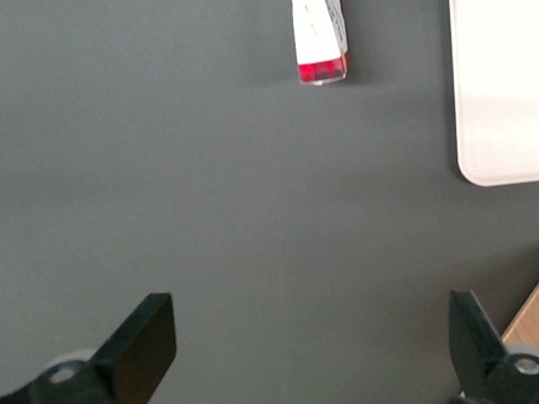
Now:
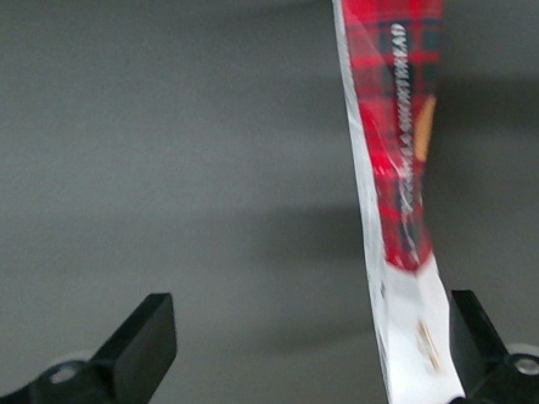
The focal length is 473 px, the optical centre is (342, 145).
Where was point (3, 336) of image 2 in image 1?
[94, 66]
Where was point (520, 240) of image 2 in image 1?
[402, 17]
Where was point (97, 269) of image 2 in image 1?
[146, 26]
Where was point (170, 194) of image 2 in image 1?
out of view
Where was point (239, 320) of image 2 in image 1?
[229, 63]
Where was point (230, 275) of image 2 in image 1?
[223, 33]
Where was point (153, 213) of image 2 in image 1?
out of view
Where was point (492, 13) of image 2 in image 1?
out of view
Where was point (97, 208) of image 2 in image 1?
out of view
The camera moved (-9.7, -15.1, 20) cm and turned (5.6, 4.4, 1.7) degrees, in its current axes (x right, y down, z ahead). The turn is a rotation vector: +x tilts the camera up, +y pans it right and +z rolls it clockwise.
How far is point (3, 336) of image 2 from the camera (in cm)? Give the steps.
In image 1: (94, 66)
Lens distortion: small
Corrected for the turn = (94, 66) rotated by (-5.6, -4.4, -1.7) degrees = (47, 119)
Shift in y = 119 - 336 = -217 px
Pixels from centre = 119 - 145 = -26 px
Depth = (focal length · move down - pixels from centre · move ahead) / shift = (473 · (-15.1) - (-26) · 20) / (-217) = (-7142.3 - (-520)) / (-217) = -6622.3 / (-217) = 30.5 cm
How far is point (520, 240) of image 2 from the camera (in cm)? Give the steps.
In image 1: (402, 17)
Lens distortion: small
Corrected for the turn = (402, 17) rotated by (-5.6, -4.4, -1.7) degrees = (361, 65)
Shift in y = 65 - 240 = -175 px
Pixels from centre = 65 - 145 = -80 px
Depth = (focal length · move down - pixels from centre · move ahead) / shift = (473 · (-15.1) - (-80) · 20) / (-175) = (-7142.3 - (-1600)) / (-175) = -5542.3 / (-175) = 31.7 cm
